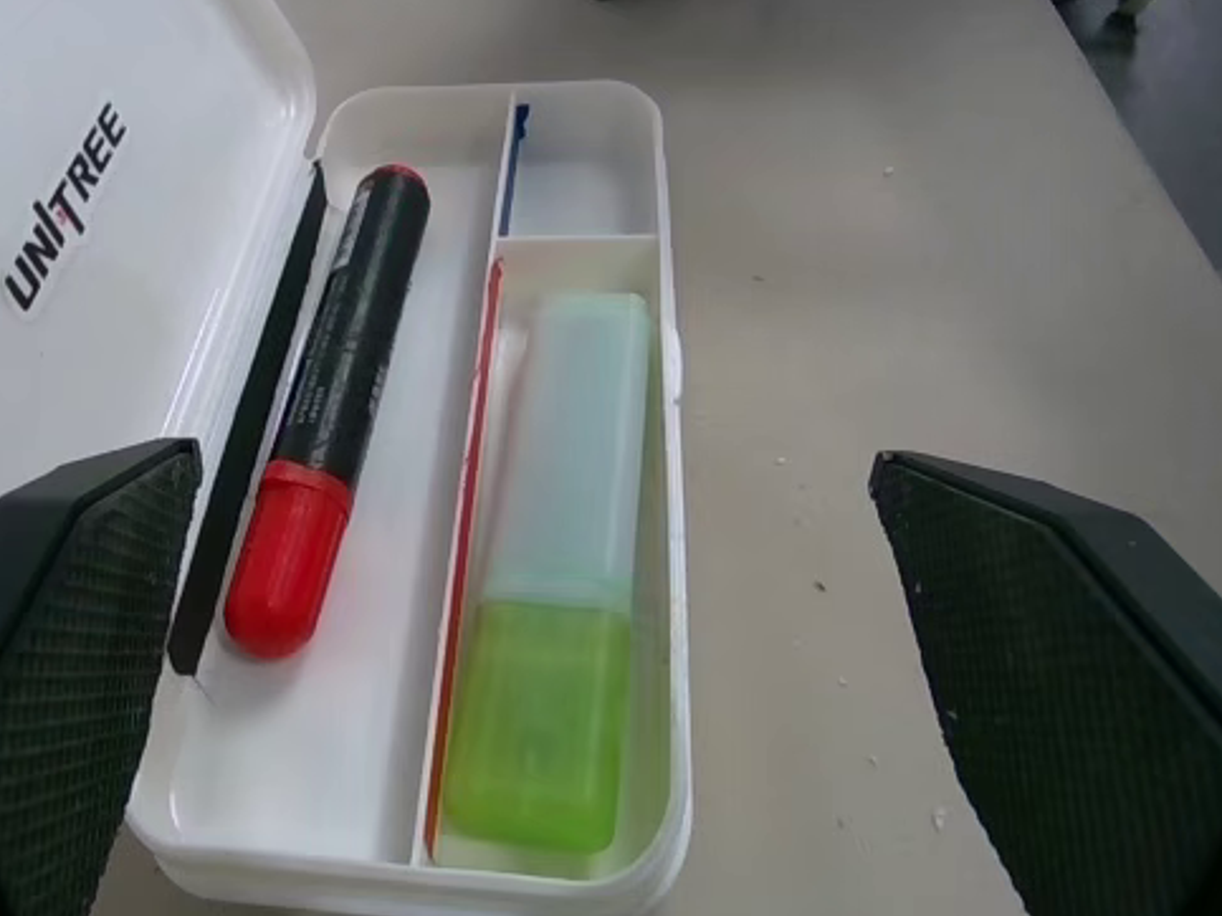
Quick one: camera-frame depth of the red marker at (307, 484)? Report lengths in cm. roughly 19.0 cm
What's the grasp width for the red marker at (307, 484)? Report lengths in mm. roughly 17 mm
